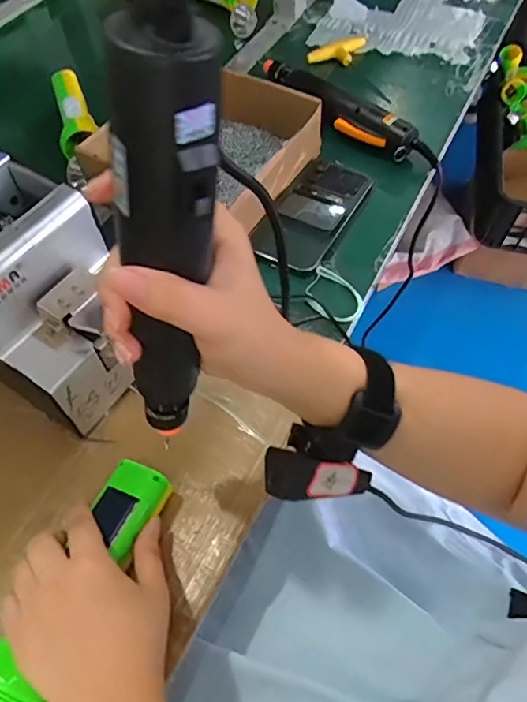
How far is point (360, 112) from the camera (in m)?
0.619
